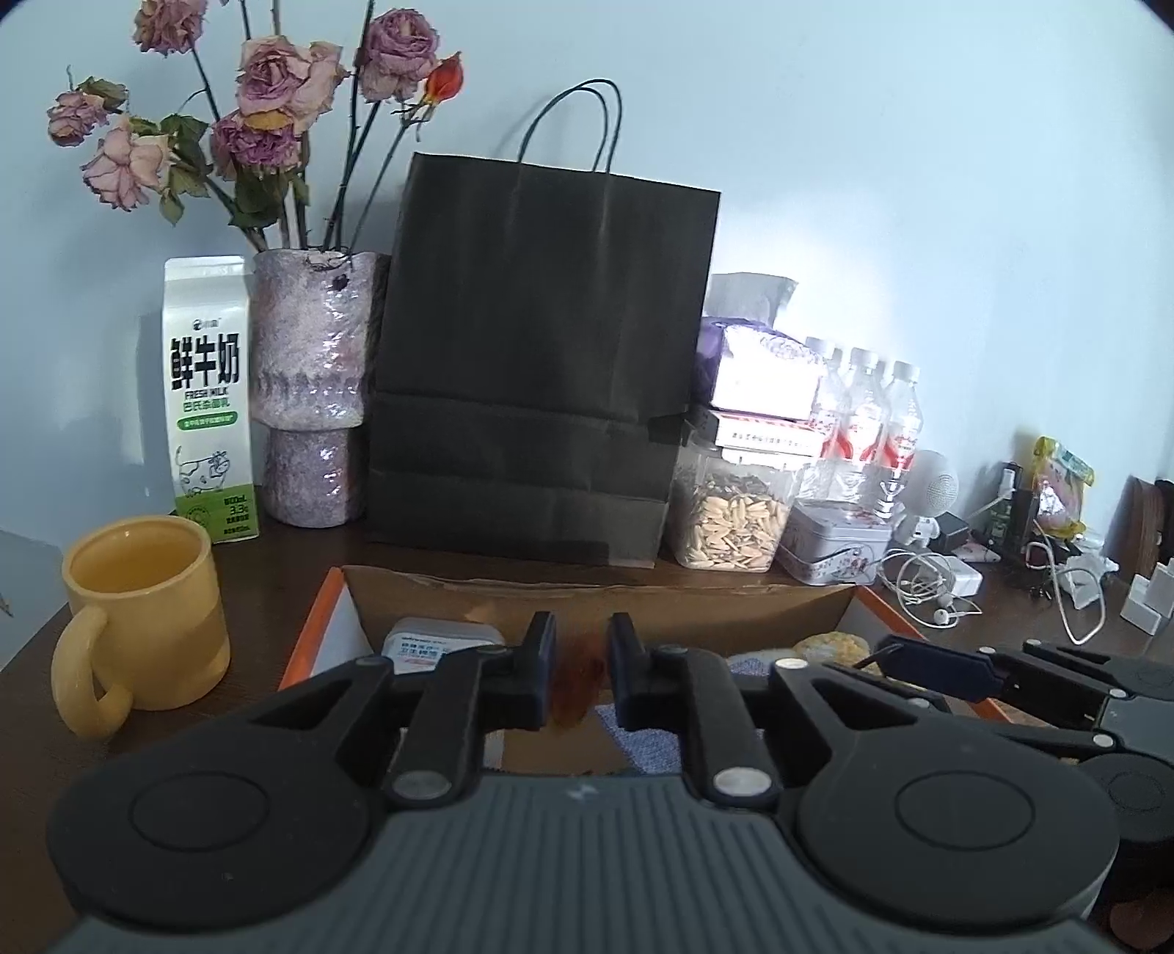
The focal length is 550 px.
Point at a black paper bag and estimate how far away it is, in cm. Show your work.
Position in the image: (536, 382)
Edge pixels: (380, 340), (689, 387)
Size in pixels = √((689 − 380)² + (387 − 340)²) = 313 px
Actual size ≈ 25.1 cm
Depth = focal length × actual size ÷ size in pixels = 550 × 25.1 ÷ 313 = 44.1 cm
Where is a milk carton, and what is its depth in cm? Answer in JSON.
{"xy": [210, 397], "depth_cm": 34.6}
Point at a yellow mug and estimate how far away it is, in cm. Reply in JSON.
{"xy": [140, 610], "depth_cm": 19.4}
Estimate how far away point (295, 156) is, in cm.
29.3
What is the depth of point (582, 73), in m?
0.42
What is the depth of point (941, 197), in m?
0.50
